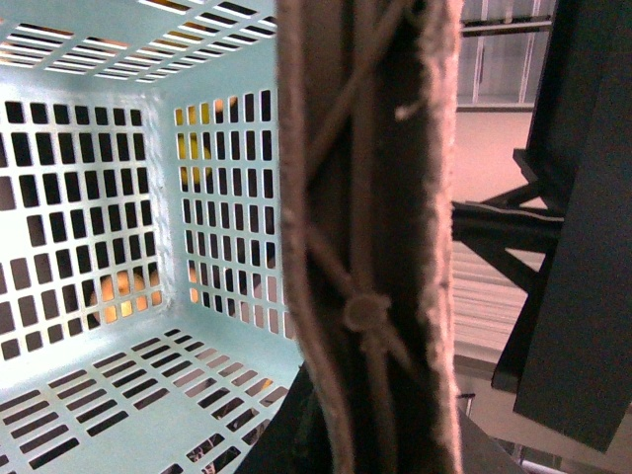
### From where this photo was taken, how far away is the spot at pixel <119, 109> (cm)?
about 29.7 cm

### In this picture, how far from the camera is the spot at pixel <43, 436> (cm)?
about 23.5 cm

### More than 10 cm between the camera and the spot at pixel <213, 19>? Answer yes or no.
yes

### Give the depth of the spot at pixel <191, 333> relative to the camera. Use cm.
about 34.4 cm

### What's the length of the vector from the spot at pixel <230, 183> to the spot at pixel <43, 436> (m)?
about 0.199 m

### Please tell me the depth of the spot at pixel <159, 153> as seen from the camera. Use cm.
about 32.1 cm

